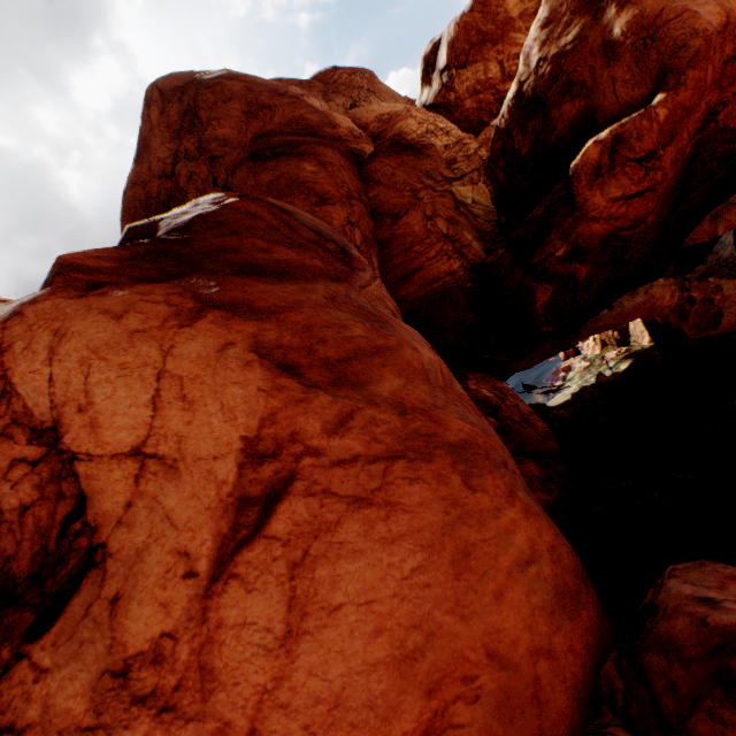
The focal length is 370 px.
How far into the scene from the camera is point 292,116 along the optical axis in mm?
20922

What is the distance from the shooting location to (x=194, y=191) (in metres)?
21.8

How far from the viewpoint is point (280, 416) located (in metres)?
6.96

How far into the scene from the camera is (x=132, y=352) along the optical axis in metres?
7.27

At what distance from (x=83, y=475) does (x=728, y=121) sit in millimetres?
23917

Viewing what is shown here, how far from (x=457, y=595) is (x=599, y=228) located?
14604 mm

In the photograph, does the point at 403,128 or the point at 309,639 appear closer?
the point at 309,639

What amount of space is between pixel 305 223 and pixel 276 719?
12.5 metres

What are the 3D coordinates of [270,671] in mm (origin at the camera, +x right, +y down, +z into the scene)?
(-1369, 4268, 5184)

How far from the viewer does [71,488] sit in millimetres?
6562

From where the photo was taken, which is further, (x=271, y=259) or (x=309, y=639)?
(x=271, y=259)

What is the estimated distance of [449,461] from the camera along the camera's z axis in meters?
7.41

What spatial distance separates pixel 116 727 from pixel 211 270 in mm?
8899

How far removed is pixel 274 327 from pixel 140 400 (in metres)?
2.91

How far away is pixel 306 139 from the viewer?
20.3 metres

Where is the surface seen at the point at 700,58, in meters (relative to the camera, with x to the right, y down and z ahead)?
(10.61, -9.88, 11.73)

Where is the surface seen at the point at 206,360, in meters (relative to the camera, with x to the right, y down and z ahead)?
(-3.22, -0.15, 7.34)

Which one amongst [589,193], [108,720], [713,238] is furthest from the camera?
[713,238]

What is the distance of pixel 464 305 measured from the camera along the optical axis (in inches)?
814

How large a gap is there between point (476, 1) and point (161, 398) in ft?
110

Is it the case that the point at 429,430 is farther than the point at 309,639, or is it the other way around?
the point at 429,430

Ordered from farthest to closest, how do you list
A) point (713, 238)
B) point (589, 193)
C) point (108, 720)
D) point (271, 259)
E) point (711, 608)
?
1. point (713, 238)
2. point (589, 193)
3. point (271, 259)
4. point (711, 608)
5. point (108, 720)

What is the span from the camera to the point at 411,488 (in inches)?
272
